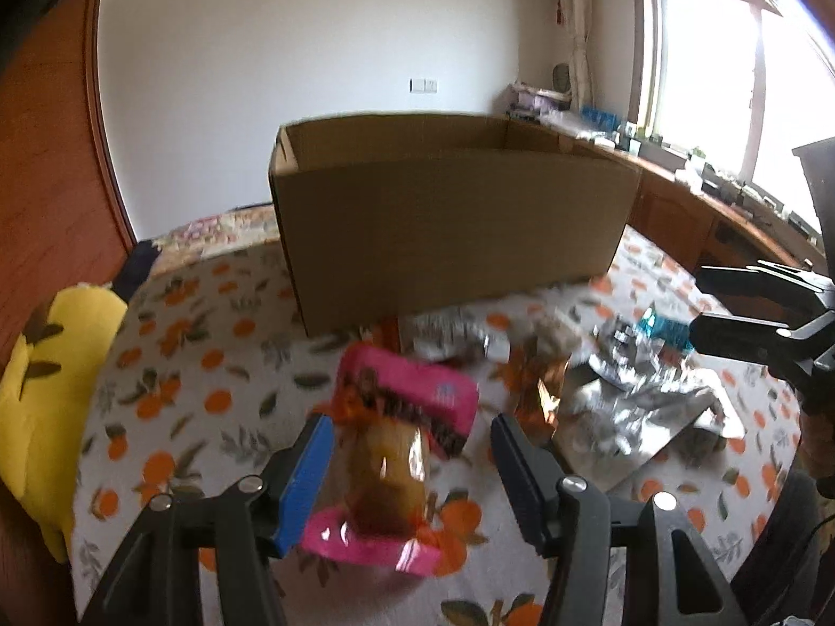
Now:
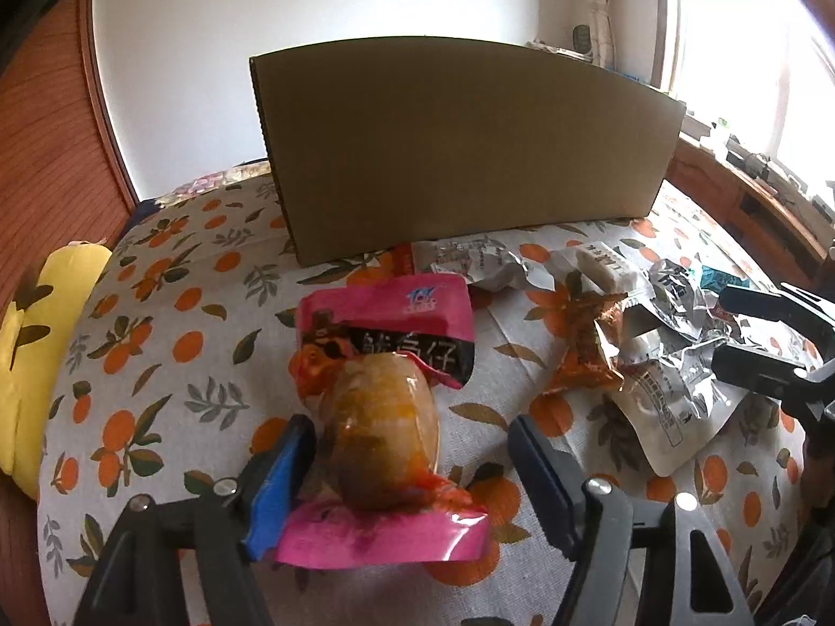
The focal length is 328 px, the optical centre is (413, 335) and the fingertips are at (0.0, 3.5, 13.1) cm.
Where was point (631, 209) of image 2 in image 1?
[589, 269]
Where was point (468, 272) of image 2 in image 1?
[442, 346]
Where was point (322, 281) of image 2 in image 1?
[327, 351]
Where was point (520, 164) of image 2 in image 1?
[487, 249]
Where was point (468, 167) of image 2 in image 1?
[444, 256]
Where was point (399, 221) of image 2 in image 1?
[388, 299]
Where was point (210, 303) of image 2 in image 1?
[233, 365]
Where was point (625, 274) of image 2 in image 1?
[570, 340]
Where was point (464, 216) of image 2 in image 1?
[442, 292]
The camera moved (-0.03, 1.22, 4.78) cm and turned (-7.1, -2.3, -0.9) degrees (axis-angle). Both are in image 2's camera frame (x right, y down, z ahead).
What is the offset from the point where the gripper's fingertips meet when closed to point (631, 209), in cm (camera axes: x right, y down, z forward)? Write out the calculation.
Match in image 1: (589, 269)
Lens distortion: too large to triangulate
Depth ≈ 22.3 cm
Right of the camera ≈ 18.9 cm
Down from the camera ≈ -11.0 cm
From the fingertips = (right, down, depth) - fingertips = (18.9, -11.0, 22.3) - (0.0, 3.5, 13.1) = (18.9, -14.5, 9.2) cm
If I closed now, would that point be between the fingertips? no
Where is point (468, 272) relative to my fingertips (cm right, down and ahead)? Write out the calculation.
Match in image 1: (442, 346)
Lens distortion: small
Corrected for the turn = (442, 346) rotated by (7.1, 2.3, 0.9) degrees = (456, 306)
Disparity in y = 306 - 272 = 34 px
Pixels from centre = 306 - 335 = -29 px
Depth = (focal length * move down - pixels from centre * move ahead) / disparity = (328 * 1.22 - (-29) * 4.78) / 34 = (400.16 - (-138.62)) / 34 = 538.78 / 34 = 15.8 cm
Right of the camera = (x - centre x) * depth / focal length = (468 - 413) * 15.8 / 328 = 2.6 cm
Down from the camera = (y - centre y) * depth / focal length = (272 - 335) * 15.8 / 328 = -3.0 cm
From the fingertips = (right, down, depth) - fingertips = (2.6, -3.0, 15.8) - (0.0, 3.5, 13.1) = (2.6, -6.5, 2.7) cm
If I closed now, would that point be between the fingertips? no
